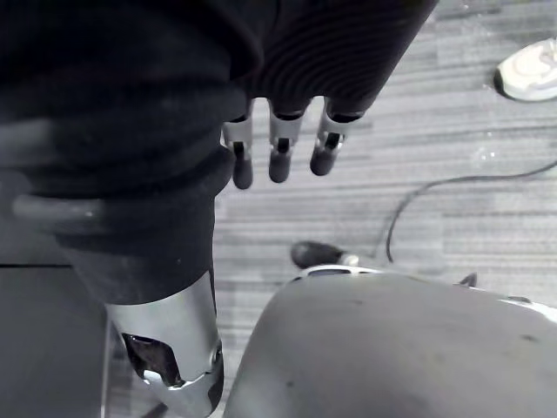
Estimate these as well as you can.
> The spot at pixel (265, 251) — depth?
62.5 cm
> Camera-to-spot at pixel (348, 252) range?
58.5 cm
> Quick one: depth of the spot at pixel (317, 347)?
8.5 cm
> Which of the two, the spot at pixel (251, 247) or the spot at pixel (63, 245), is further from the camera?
the spot at pixel (251, 247)
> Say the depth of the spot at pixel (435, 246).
54.5 cm
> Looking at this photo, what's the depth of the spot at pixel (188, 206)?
6.1 cm
